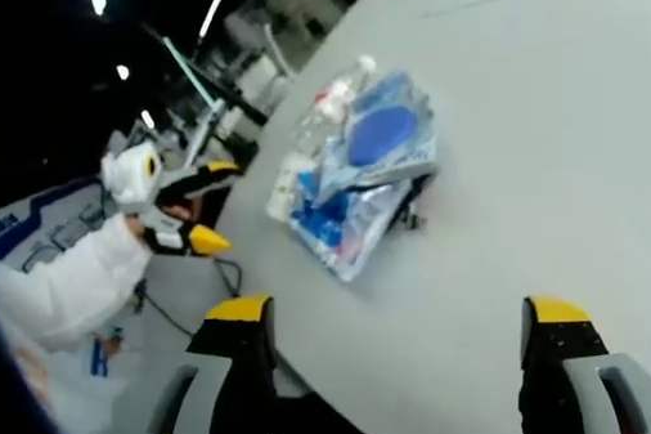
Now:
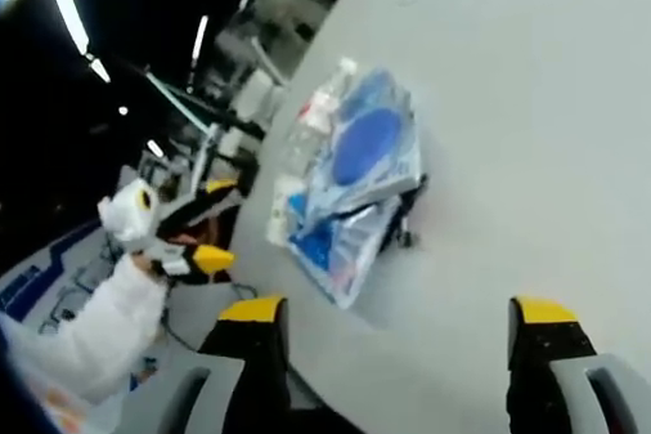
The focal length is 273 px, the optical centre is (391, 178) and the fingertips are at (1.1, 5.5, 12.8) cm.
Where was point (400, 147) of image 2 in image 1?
[418, 138]
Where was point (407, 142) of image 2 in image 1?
[425, 135]
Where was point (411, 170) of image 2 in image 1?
[429, 157]
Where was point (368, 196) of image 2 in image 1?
[385, 175]
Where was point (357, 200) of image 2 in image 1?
[374, 177]
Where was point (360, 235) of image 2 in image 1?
[372, 210]
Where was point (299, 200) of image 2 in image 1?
[309, 177]
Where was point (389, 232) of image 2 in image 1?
[397, 213]
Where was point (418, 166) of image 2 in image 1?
[434, 156]
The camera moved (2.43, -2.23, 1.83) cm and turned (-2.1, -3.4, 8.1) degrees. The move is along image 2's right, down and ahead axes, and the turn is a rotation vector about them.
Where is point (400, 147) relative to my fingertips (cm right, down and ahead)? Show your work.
Same point in image 1: (418, 138)
Lens distortion: small
With the camera's turn undone = (418, 138) rotated by (2.1, 3.4, -8.1) degrees = (428, 123)
Shift in x = 428 − 400 = 28 px
Pixels from centre = 428 − 391 = 37 px
Depth = (focal length × move right − pixels from centre × move ahead) / shift = (273 × 2.43 − 37 × 1.83) / 28 = (663.39 − 67.71) / 28 = 595.68 / 28 = 21.3 cm
Right of the camera = (x − centre x) × depth / focal length = (400 − 391) × 21.3 / 273 = 0.7 cm
Down from the camera = (y − centre y) × depth / focal length = (147 − 178) × 21.3 / 273 = -2.4 cm
From the fingertips = (right, down, depth) − fingertips = (0.7, -2.4, 21.3) − (1.1, 5.5, 12.8) = (-0.4, -7.9, 8.5) cm
Between the fingers? no
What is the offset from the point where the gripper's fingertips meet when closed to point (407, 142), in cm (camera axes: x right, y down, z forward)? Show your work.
Same point in image 1: (425, 135)
Lens distortion: small
With the camera's turn undone = (425, 135) rotated by (2.1, 3.4, -8.1) degrees = (435, 119)
Shift in x = 435 − 407 = 28 px
Pixels from centre = 435 − 391 = 44 px
Depth = (focal length × move right − pixels from centre × move ahead) / shift = (273 × 2.43 − 44 × 1.83) / 28 = (663.39 − 80.52) / 28 = 582.87 / 28 = 20.8 cm
Right of the camera = (x − centre x) × depth / focal length = (407 − 391) × 20.8 / 273 = 1.2 cm
Down from the camera = (y − centre y) × depth / focal length = (142 − 178) × 20.8 / 273 = -2.7 cm
From the fingertips = (right, down, depth) − fingertips = (1.2, -2.7, 20.8) − (1.1, 5.5, 12.8) = (0.1, -8.2, 8.0) cm
Between the fingers? no
